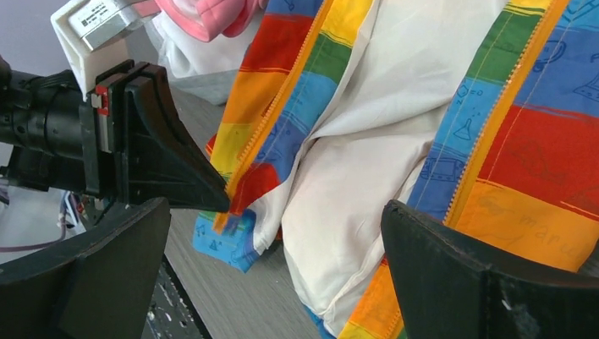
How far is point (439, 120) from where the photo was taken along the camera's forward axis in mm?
278

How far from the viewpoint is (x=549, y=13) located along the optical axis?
23.6cm

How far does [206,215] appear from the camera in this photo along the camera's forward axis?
420mm

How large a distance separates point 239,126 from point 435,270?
0.32 meters

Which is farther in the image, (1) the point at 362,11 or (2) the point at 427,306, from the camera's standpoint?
(1) the point at 362,11

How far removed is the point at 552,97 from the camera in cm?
22.6

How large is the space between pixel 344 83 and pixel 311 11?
0.09 m

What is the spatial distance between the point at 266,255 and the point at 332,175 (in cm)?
14.9

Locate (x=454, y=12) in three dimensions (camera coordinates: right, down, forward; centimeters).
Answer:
(12.2, -12.4, 29.1)

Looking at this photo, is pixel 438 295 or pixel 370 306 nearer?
pixel 438 295

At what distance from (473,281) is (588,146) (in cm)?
18.3

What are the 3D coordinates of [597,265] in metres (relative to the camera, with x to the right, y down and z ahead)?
(0.201, 0.065, 0.258)

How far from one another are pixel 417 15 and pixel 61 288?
0.33m

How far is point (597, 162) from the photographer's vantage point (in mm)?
209

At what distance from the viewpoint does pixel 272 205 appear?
1.020 feet

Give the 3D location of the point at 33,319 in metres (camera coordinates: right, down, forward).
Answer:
(-0.050, 0.028, 0.066)

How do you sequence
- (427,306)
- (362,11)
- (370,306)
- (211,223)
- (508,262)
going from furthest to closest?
(211,223) > (362,11) > (370,306) > (427,306) > (508,262)

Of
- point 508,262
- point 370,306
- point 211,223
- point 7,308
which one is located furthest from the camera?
point 211,223

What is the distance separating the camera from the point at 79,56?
0.21 meters

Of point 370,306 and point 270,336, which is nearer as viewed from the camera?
point 370,306

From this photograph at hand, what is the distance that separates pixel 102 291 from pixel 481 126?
0.24 meters

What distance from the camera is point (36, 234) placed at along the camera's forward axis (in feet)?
2.31

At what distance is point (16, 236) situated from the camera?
2.476 ft
